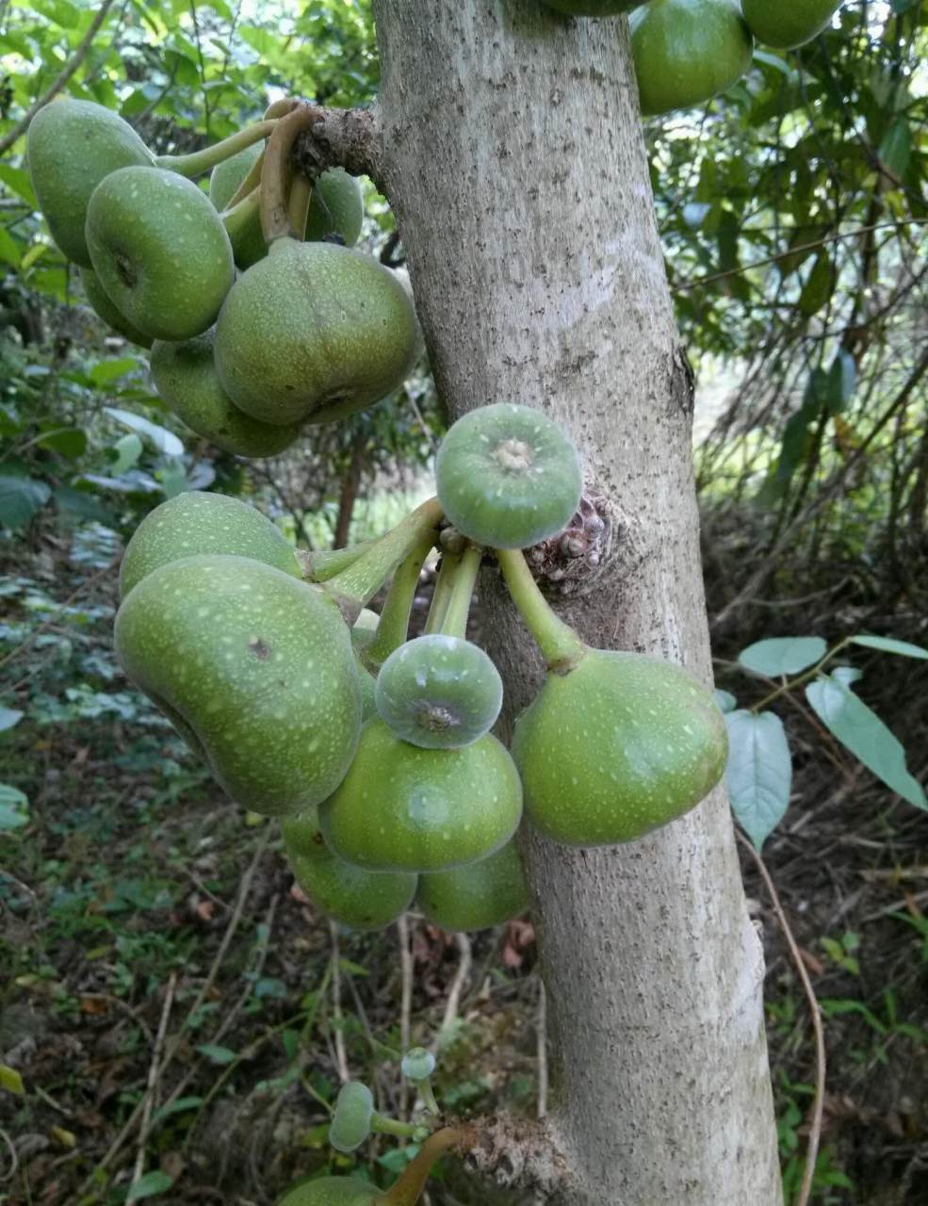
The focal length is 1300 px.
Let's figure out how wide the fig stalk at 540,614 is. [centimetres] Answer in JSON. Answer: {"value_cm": 0.6}
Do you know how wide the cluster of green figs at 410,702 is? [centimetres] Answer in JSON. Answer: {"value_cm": 13.8}
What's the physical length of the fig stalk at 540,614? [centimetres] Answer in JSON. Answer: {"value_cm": 3.2}
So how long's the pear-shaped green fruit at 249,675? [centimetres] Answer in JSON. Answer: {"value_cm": 6.0}
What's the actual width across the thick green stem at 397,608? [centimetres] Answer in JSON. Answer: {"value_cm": 0.7}
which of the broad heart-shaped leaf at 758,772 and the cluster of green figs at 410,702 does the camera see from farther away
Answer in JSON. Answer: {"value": "broad heart-shaped leaf"}
